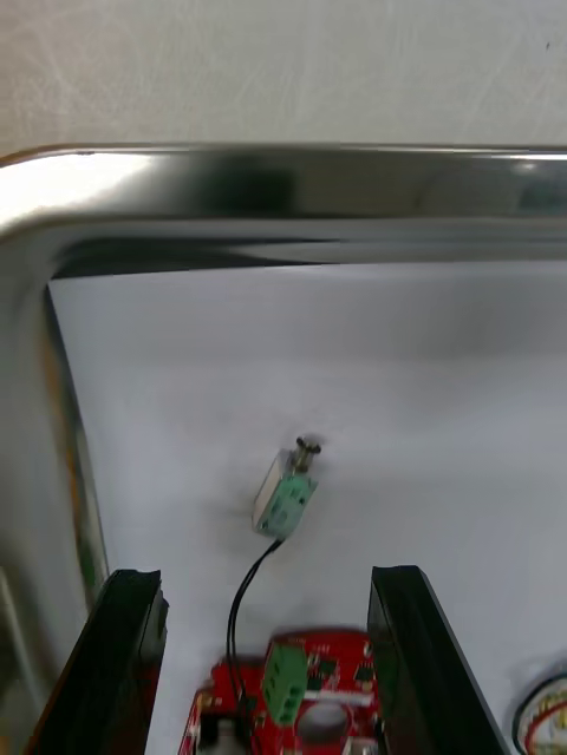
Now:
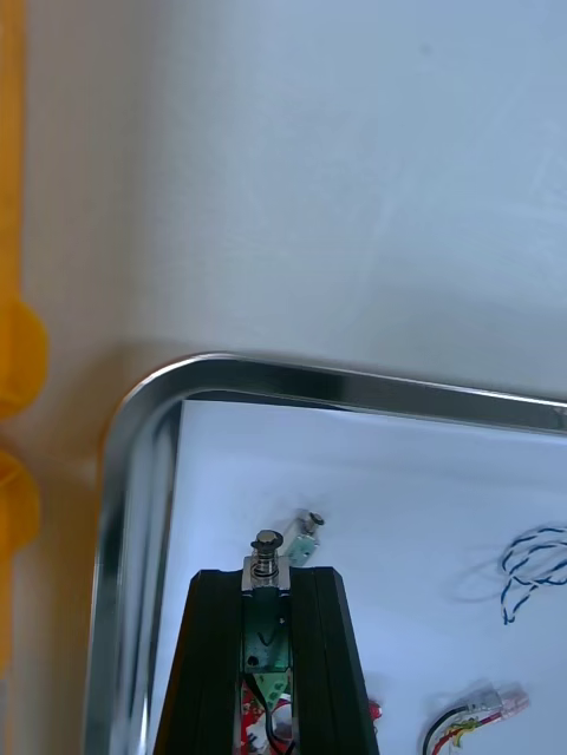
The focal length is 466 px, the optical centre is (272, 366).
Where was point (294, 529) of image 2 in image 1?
[278, 467]
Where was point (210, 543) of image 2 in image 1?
[158, 505]
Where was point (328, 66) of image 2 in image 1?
out of view
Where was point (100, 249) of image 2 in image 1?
out of view
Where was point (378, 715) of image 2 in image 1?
hidden
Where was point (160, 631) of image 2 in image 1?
hidden
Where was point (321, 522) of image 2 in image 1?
[317, 449]
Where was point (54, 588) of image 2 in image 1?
out of view
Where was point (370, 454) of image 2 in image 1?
[375, 332]
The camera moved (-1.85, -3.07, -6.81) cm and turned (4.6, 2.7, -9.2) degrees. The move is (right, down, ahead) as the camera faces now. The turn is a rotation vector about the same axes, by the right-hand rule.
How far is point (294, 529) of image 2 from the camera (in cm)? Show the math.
Same point in image 1: (278, 467)
Lens distortion: small
With the camera's turn undone = (278, 467) rotated by (-4.6, -2.7, 9.2) degrees = (236, 505)
Shift in x = 236 - 294 = -58 px
Pixels from centre = 236 - 272 = -36 px
Depth = (focal length * move right - pixels from centre * move ahead) / shift = (466 * (-1.85) - (-36) * (-6.81)) / (-58) = (-862.1 - 245.16) / (-58) = -1107.26 / (-58) = 19.1 cm
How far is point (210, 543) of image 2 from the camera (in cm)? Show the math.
Same point in image 1: (158, 505)
Lens distortion: small
With the camera's turn undone = (158, 505) rotated by (-4.6, -2.7, 9.2) degrees = (106, 526)
Shift in x = 106 - 210 = -104 px
Pixels from centre = 106 - 272 = -166 px
Depth = (focal length * move right - pixels from centre * move ahead) / shift = (466 * (-1.85) - (-166) * (-6.81)) / (-104) = (-862.1 - 1130.46) / (-104) = -1992.56 / (-104) = 19.2 cm
